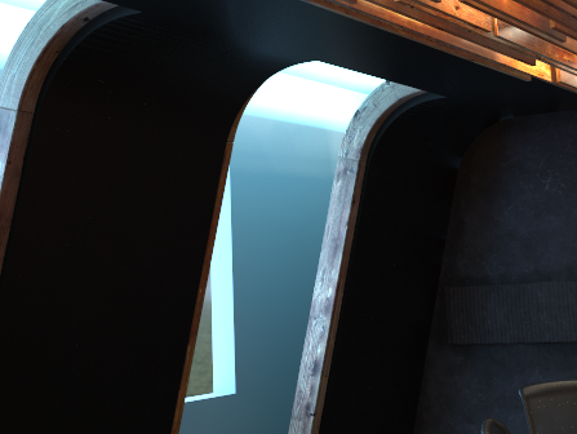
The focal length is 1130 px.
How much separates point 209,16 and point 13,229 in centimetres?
137

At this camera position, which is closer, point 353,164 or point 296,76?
point 353,164

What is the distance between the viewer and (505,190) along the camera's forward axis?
9.26m

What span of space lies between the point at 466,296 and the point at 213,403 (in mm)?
2283

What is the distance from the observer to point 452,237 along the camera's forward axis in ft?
31.2

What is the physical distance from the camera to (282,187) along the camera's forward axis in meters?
9.43

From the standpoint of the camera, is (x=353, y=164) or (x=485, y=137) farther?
(x=485, y=137)

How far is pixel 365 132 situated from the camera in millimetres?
8084

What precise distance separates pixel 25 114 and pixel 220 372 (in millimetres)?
3860

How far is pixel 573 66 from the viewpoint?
20.5ft

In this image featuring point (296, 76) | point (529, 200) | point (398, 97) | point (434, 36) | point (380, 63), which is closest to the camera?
point (434, 36)

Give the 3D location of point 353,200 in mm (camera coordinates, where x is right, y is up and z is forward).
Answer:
(458, 120, 8142)

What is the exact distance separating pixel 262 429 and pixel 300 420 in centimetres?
75

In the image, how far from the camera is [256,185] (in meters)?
9.11

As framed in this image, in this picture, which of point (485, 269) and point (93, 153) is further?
point (485, 269)

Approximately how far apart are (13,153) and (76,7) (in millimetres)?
757

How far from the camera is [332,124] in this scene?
1021 centimetres

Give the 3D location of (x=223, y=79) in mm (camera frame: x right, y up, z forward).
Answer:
(-361, 762, 6299)

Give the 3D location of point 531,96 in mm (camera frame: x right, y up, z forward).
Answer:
(1732, 853, 8037)

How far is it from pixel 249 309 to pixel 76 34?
402 centimetres

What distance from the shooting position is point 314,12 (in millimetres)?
5210

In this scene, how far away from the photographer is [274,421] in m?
9.13

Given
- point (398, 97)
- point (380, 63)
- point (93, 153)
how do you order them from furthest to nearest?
point (398, 97), point (380, 63), point (93, 153)
